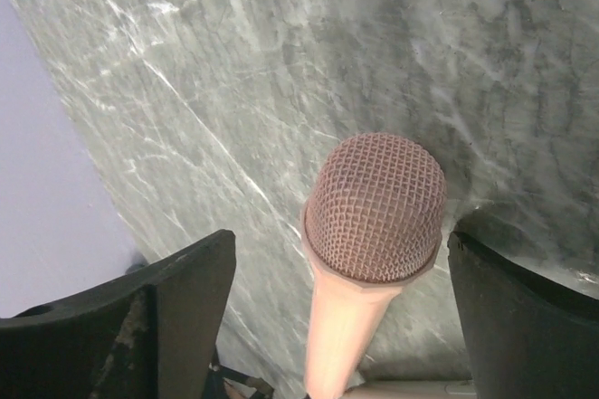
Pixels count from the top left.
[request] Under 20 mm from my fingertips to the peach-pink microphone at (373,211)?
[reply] no
